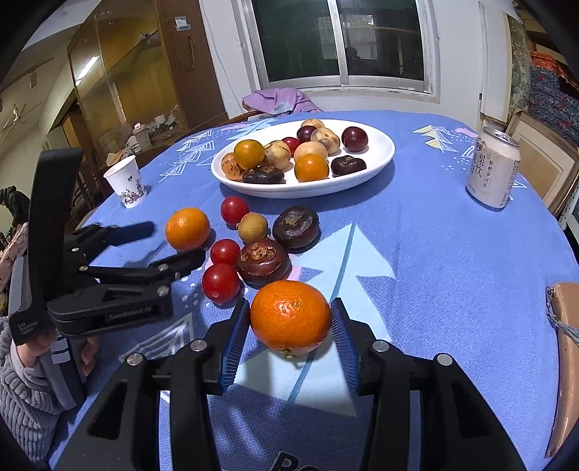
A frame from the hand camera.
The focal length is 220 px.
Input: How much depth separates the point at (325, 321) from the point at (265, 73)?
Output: 106.1 cm
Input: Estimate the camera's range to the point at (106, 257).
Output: 24.4 cm
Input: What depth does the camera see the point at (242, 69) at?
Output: 106.2 cm
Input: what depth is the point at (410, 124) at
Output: 39.4 cm
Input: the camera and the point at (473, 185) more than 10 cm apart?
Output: yes
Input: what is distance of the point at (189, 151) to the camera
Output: 48.2 cm
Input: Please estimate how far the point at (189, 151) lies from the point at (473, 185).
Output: 58.1 cm
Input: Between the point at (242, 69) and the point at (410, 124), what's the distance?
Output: 122.4 cm
